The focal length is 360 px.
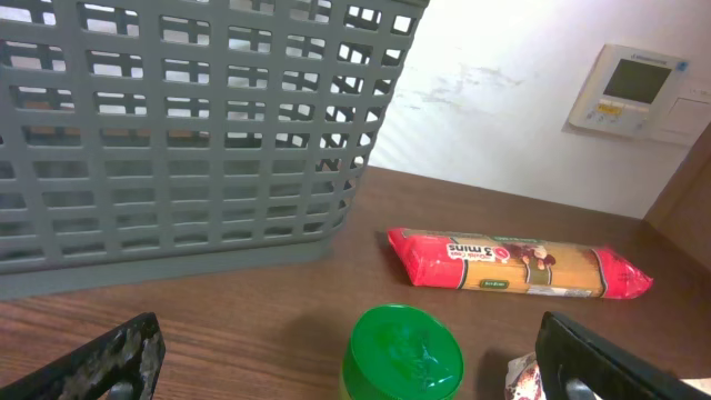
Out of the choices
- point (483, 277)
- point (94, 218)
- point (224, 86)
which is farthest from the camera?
point (483, 277)

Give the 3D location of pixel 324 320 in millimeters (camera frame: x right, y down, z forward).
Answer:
(-24, 106, 314)

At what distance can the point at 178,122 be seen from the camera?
0.752ft

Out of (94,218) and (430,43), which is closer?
(94,218)

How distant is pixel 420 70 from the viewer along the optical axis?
553 millimetres

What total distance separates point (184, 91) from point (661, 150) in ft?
2.386

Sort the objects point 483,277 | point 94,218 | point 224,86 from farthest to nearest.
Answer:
point 483,277, point 94,218, point 224,86

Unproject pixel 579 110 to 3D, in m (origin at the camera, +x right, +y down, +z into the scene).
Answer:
(0.358, -0.139, 0.564)

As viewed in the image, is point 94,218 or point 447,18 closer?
point 94,218

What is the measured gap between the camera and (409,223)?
1.582ft

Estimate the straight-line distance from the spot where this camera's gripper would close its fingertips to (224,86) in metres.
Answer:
0.186

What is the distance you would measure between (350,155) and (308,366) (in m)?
0.170

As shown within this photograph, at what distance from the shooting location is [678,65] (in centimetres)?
52.6

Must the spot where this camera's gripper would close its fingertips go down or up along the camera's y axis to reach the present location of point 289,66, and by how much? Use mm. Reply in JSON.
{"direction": "up", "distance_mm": 121}

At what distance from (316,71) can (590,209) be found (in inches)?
24.53

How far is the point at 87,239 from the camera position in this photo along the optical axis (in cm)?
25.7

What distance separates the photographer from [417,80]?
0.560 metres

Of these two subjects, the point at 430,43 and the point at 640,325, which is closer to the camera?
the point at 640,325

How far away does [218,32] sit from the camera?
205mm

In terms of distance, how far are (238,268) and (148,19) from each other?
222 millimetres

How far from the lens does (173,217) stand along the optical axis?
27.9cm

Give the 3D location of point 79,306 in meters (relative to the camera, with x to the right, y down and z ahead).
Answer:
(-0.213, 0.084, 0.279)

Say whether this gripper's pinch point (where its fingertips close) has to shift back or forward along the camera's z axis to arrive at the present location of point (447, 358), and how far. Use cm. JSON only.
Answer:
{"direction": "forward", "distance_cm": 10.4}

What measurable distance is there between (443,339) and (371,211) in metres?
0.290

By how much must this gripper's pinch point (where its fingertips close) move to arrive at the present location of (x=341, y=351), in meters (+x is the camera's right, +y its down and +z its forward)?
(-0.008, 0.088, 0.195)

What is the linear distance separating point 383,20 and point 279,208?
0.173m

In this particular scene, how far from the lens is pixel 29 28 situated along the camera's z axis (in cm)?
17.3
